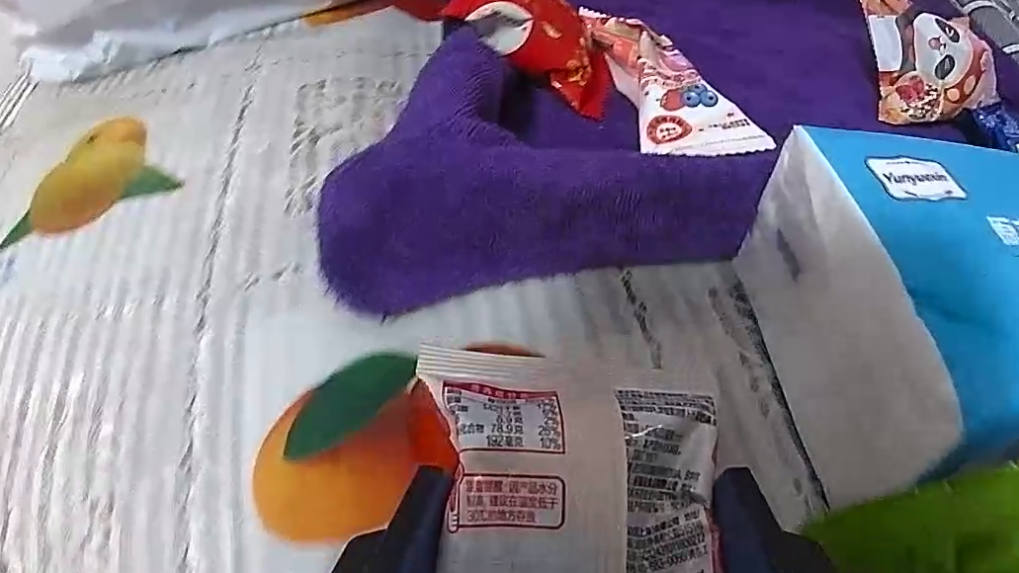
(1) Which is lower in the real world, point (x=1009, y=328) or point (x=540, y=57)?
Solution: Point (x=540, y=57).
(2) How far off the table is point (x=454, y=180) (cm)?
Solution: 3.4 cm.
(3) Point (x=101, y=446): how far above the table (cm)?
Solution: 0.0 cm.
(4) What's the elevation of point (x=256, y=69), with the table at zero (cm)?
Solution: 0.0 cm.
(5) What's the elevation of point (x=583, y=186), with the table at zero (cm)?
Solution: 3.1 cm.
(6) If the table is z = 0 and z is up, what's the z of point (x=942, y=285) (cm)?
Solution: 5.7 cm.
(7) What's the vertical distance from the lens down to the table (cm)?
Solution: 13.2 cm.
